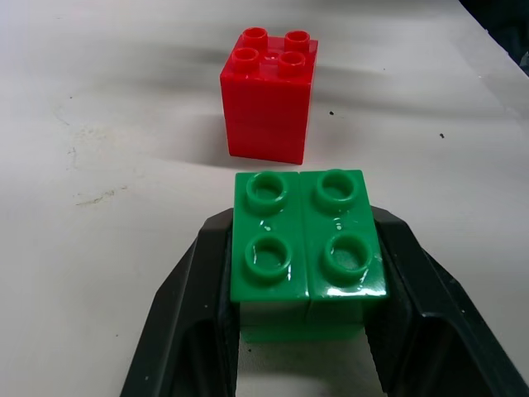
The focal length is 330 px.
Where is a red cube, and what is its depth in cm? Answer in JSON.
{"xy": [267, 74], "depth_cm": 11.1}
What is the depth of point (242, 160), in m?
0.136
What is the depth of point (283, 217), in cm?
7.4
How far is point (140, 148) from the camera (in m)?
0.142
